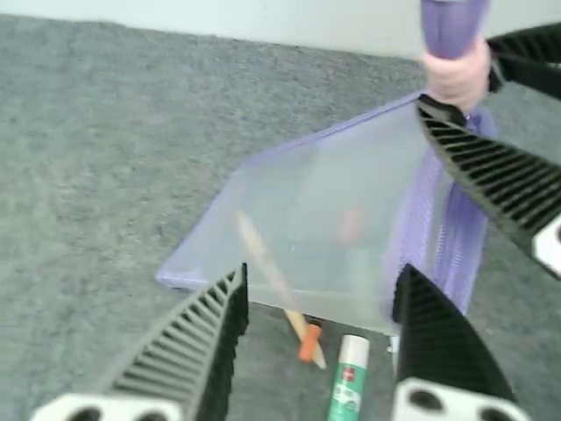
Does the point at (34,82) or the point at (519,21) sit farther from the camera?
point at (519,21)
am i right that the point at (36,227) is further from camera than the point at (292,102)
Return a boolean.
False
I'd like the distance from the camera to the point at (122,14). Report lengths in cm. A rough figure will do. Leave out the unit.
40
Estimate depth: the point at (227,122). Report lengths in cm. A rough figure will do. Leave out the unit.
38
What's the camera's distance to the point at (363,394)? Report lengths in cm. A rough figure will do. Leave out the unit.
30
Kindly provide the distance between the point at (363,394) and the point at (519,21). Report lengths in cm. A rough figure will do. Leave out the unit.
42
